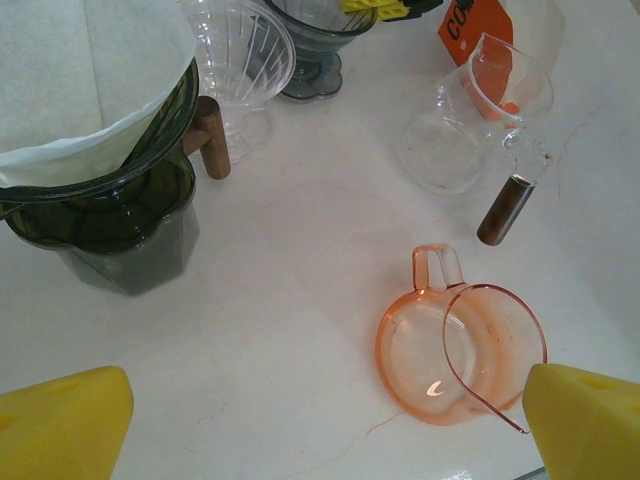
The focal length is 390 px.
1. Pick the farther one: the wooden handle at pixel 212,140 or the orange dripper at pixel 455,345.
the orange dripper
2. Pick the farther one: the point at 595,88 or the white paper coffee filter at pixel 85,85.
the point at 595,88
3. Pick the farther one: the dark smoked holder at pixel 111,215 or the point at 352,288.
the point at 352,288
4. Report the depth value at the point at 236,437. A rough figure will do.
27 cm
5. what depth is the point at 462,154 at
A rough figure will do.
41 cm
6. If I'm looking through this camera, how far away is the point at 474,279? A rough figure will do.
36 cm
